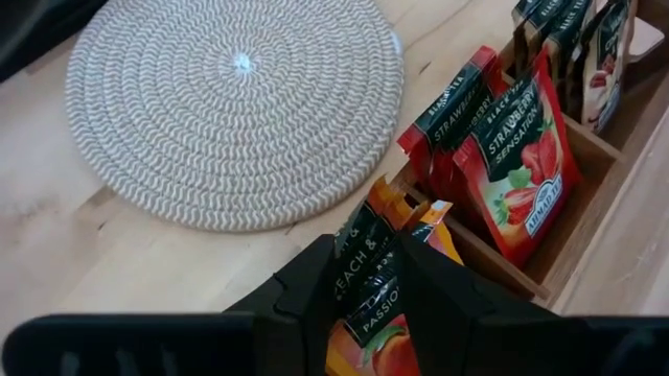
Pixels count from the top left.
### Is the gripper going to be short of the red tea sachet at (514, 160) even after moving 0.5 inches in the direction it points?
yes

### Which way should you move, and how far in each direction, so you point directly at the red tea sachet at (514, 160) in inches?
2.3 right, 0.9 up

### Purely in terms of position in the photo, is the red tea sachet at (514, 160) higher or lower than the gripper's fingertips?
higher

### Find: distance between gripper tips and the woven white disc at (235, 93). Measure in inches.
5.2

